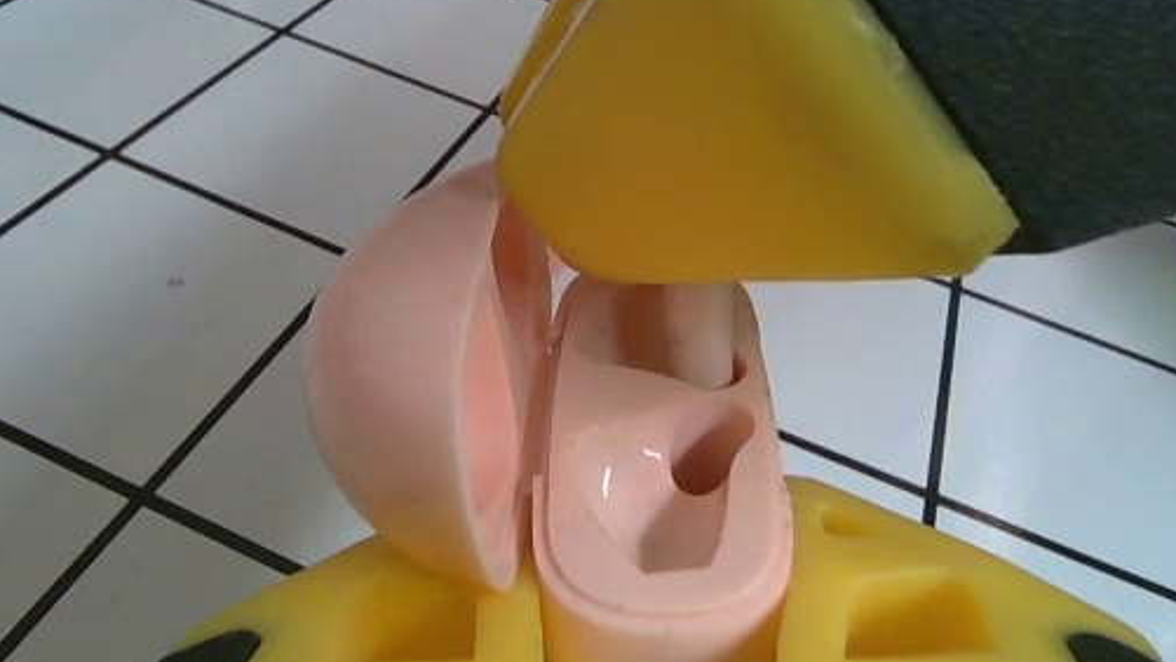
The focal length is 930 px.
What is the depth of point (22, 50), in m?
0.360
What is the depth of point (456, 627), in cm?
6.8
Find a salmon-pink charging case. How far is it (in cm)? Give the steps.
Position in the image: (477, 419)
Endpoints: (376, 232), (776, 622)
Apparent size = √((776 - 376)² + (622 - 232)²) = 559 px
True size ≈ 4.2 cm
Depth = focal length × true size / apparent size = 930 × 4.2 / 559 = 7.0 cm
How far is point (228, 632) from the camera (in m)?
0.063
